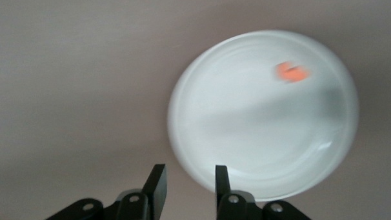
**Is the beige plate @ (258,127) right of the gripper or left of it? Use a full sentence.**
Compared with the jaws, the beige plate @ (258,127) is off to the right.

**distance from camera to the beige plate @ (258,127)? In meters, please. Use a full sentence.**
The beige plate @ (258,127) appears at a camera distance of 0.295 m.

